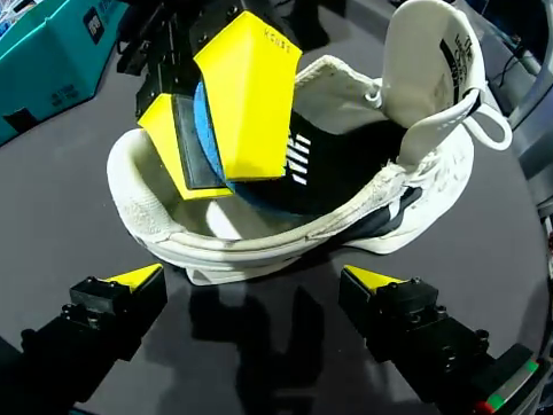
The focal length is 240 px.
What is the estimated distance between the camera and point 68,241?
0.587 feet

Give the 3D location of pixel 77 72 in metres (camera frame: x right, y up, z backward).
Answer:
(-0.255, 0.166, -0.195)

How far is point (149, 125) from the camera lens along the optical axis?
0.073m

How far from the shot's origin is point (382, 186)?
91mm

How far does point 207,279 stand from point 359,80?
0.169 metres

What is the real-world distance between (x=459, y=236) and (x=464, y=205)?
0.123 ft

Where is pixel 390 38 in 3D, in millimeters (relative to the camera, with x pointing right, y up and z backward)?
(56, 77, -85)

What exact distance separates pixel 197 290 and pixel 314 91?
16.3 cm

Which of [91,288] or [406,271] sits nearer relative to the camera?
[91,288]

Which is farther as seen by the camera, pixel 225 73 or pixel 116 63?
pixel 116 63

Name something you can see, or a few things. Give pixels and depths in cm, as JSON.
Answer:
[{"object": "tongue", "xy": [428, 59], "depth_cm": 8.1}]

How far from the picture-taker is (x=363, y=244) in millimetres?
182

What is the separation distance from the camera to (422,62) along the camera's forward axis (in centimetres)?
8.5

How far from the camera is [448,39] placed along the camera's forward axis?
6.4cm

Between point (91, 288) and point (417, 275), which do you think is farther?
point (417, 275)

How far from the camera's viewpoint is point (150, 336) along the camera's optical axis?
0.527ft

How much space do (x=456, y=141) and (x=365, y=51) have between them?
216 mm

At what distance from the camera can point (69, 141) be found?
8.56 inches
